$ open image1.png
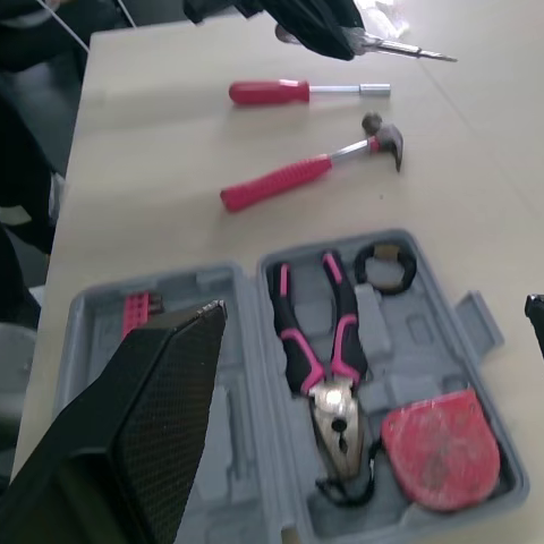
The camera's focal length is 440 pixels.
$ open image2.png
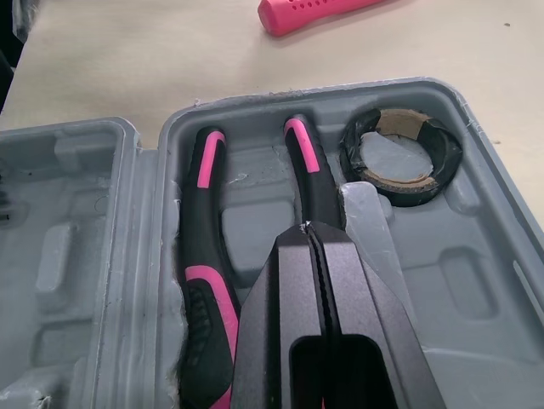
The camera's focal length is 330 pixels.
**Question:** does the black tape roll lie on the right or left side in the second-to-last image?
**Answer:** right

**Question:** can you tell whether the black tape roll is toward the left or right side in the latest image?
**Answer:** right

